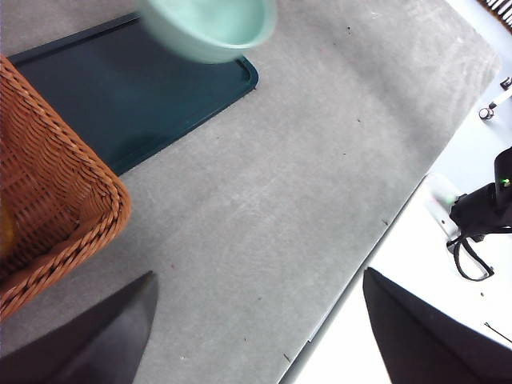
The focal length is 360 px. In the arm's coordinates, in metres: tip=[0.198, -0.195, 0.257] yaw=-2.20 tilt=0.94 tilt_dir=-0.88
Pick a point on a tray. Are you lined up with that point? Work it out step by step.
Tray: at (121, 97)
Spot straight below the gripper: (175, 359)
Offset right in the image ≈ -0.093 m
Offset up in the image ≈ 0.257 m
Image right, in the arm's axes = (cos(yaw), sin(yaw)) = (cos(-2.20), sin(-2.20)) = (-0.589, -0.808)
Image up, in the arm's axes = (-sin(yaw), cos(yaw)) = (0.808, -0.589)
Move = offset right × image right + offset up × image up = -0.093 × (-0.589, -0.808) + 0.257 × (0.808, -0.589) = (0.262, -0.076) m
Goal = tip + move = (0.198, -0.195) + (0.262, -0.076) = (0.460, -0.271) m
Length of the move = √(0.262² + (-0.076)²) = 0.273 m
Lined up (within 0.02 m)? 0.273 ≥ 0.02, so no
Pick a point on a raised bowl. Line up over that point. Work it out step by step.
Raised bowl: at (212, 27)
Spot straight below the gripper: (175, 359)
Offset right in the image ≈ -0.011 m (as if seen from straight overhead; perspective puts the point's pixel right of the landing spot)
Offset up in the image ≈ 0.314 m
Image right, in the arm's axes = (cos(yaw), sin(yaw)) = (cos(-2.20), sin(-2.20)) = (-0.589, -0.808)
Image up, in the arm's axes = (-sin(yaw), cos(yaw)) = (0.808, -0.589)
Move = offset right × image right + offset up × image up = -0.011 × (-0.589, -0.808) + 0.314 × (0.808, -0.589) = (0.260, -0.176) m
Goal = tip + move = (0.198, -0.195) + (0.260, -0.176) = (0.458, -0.371) m
Length of the move = √(0.260² + (-0.176)²) = 0.314 m
Lined up already (within 0.02 m)? 0.314 ≥ 0.02, so no
